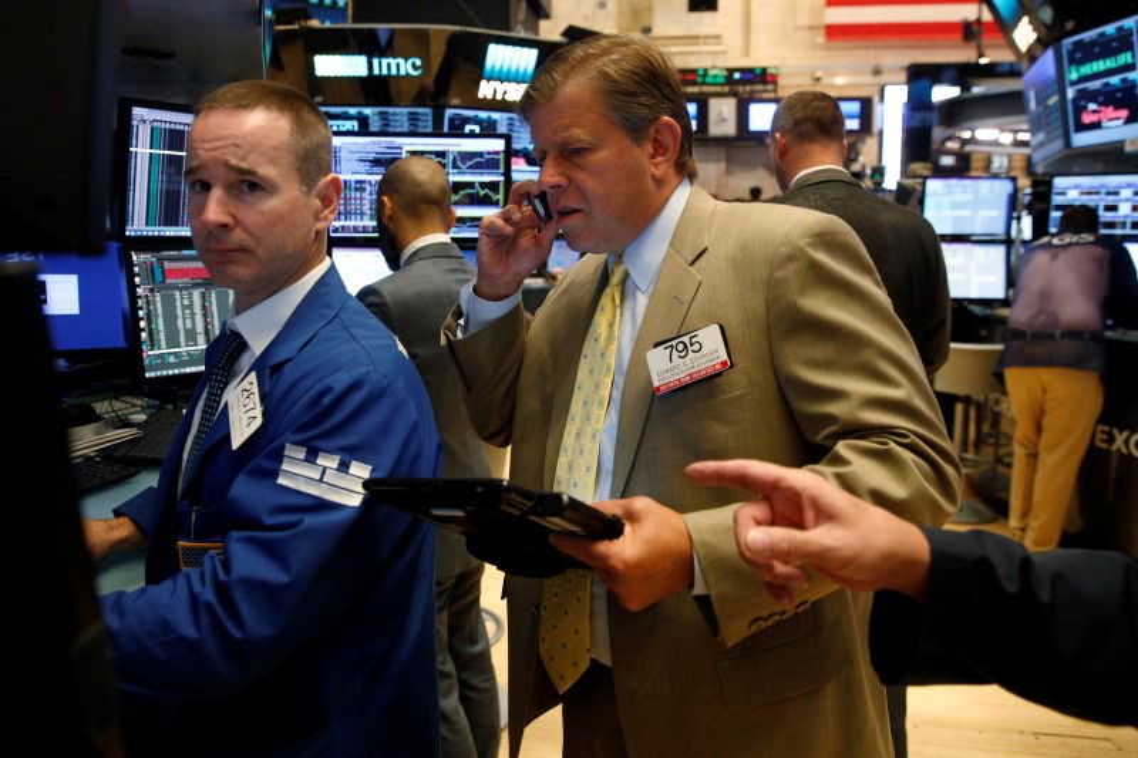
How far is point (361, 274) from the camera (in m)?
3.604
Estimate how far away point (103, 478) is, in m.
2.005
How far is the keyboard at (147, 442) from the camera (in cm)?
223.8
